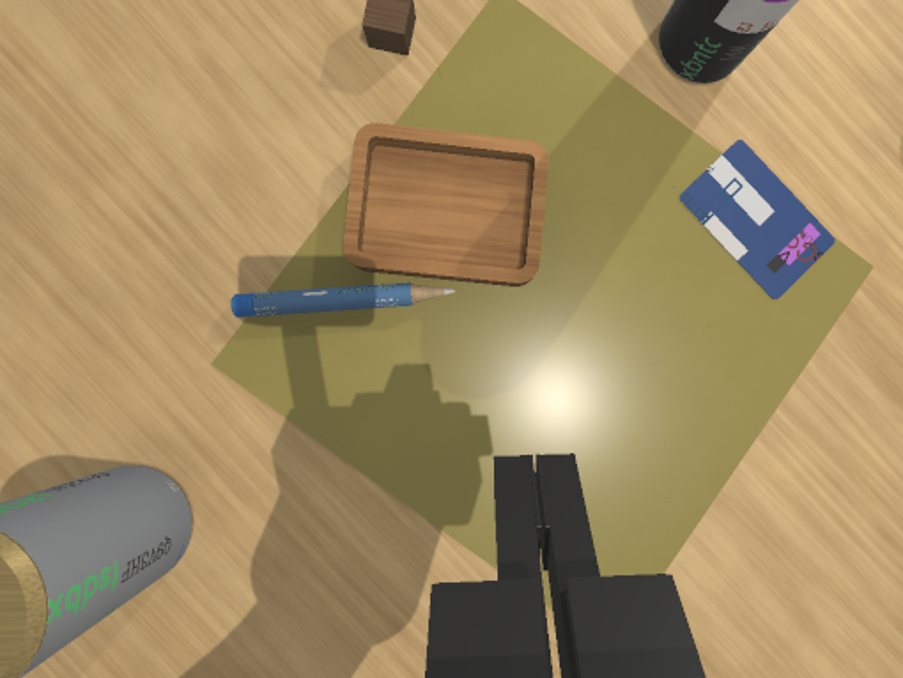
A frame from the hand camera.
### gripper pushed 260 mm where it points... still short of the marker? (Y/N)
N

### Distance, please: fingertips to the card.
Distance from the fingertips to the card: 288 mm.

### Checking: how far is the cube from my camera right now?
The scene depth at the cube is 324 mm.

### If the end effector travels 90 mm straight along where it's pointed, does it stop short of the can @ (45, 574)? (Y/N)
N

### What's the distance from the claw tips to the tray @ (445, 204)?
Distance from the fingertips to the tray: 241 mm.

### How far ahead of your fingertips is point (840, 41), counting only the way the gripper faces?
Depth-wise, along the approach, point (840, 41) lies in front of the fingers by 303 mm.

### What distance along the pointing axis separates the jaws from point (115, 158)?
Projected onto the approach axis, the distance from the fingertips to point (115, 158) comes to 254 mm.

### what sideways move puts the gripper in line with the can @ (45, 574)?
Seen from the wrist camera, the can @ (45, 574) is offset from the fingertips by 172 mm to the left.

